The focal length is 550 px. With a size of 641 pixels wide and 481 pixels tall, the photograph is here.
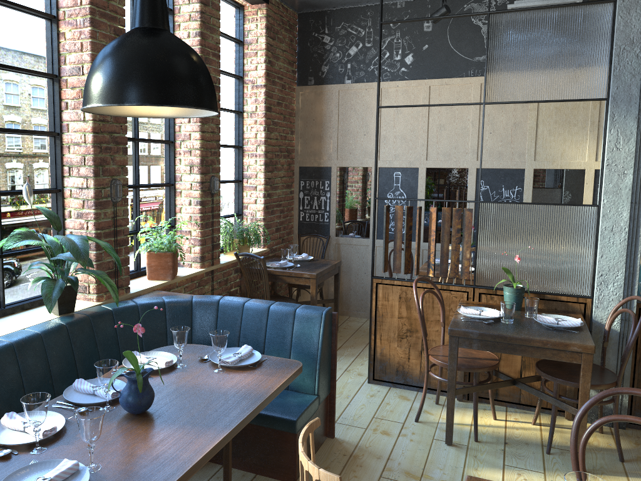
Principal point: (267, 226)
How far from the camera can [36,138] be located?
324 centimetres

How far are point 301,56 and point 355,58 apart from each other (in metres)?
0.62

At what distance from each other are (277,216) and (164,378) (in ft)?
11.1

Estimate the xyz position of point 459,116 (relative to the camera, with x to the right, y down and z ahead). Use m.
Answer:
(1.88, -1.08, 5.44)

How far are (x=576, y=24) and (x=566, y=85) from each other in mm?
378

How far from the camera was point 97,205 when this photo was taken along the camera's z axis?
3317mm

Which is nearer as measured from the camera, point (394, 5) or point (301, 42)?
point (394, 5)

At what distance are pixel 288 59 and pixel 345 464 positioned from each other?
4.17 m

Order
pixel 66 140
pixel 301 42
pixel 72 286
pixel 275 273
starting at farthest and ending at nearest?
pixel 301 42, pixel 275 273, pixel 66 140, pixel 72 286

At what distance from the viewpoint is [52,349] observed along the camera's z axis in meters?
2.80

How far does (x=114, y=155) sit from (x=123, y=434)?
1894mm

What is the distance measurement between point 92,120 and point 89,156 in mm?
214

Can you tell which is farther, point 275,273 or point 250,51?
point 250,51

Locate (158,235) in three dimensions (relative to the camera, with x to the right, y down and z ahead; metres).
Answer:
(-0.79, 0.06, 4.01)

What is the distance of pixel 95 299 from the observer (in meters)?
3.37

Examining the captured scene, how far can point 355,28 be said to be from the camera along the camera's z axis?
579 cm

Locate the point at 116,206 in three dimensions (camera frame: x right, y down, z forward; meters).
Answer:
(-0.95, -0.12, 3.46)

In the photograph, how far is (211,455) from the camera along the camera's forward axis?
6.44 ft

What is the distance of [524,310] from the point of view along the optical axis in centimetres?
363

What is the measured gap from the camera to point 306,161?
613 cm

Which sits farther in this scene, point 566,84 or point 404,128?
point 404,128

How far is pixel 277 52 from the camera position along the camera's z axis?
18.4 ft

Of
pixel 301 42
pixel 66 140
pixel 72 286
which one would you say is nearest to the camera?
pixel 72 286
